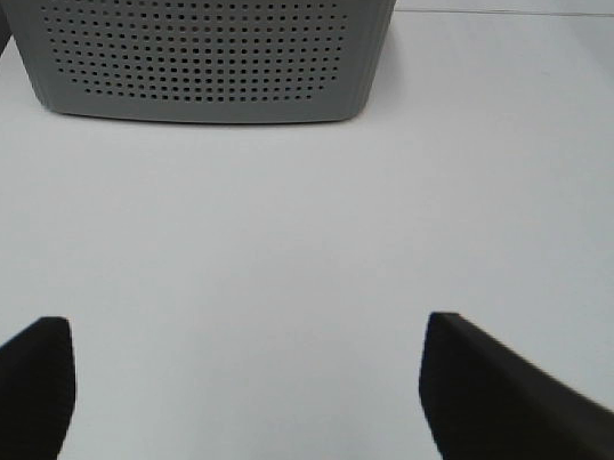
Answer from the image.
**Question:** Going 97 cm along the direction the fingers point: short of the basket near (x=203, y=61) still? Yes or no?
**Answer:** No

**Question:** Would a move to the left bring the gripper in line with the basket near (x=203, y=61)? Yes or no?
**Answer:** Yes

